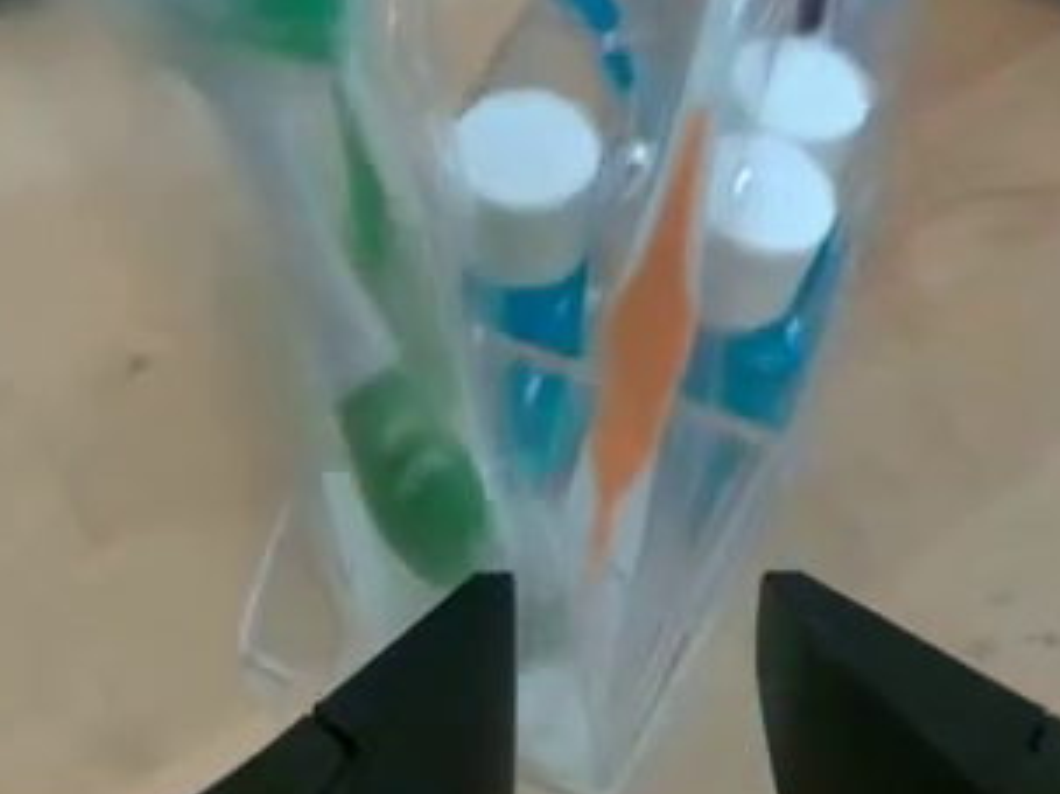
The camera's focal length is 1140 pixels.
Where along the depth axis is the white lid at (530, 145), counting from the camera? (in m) 0.162 metres
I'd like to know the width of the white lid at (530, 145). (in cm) 1.7 centimetres
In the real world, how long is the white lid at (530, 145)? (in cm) 2.9 centimetres
